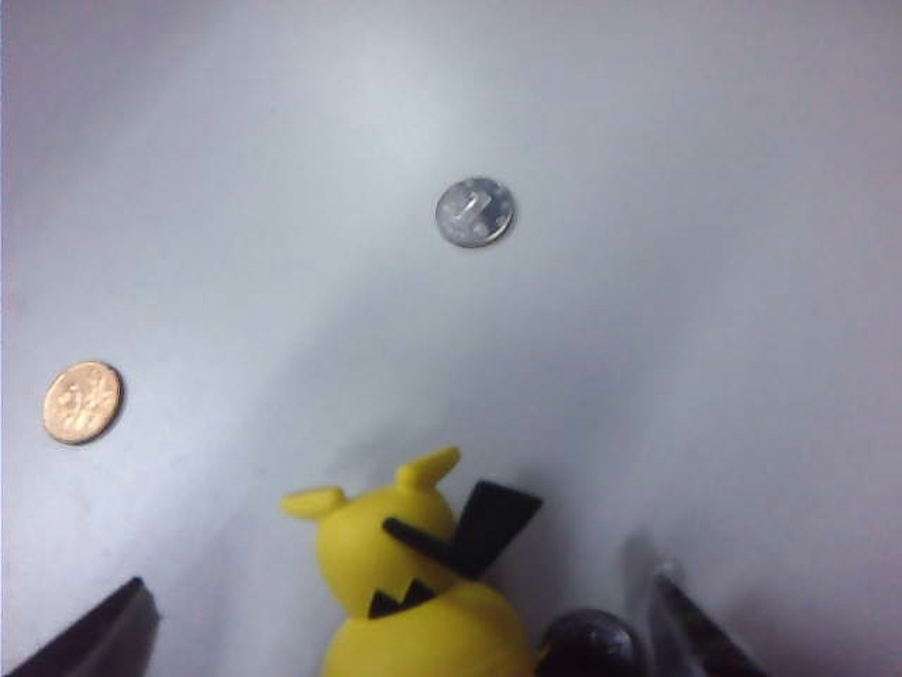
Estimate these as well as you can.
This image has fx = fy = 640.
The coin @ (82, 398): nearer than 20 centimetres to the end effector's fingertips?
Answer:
yes
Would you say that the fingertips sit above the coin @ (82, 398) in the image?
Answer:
no
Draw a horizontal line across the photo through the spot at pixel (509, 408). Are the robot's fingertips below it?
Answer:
yes
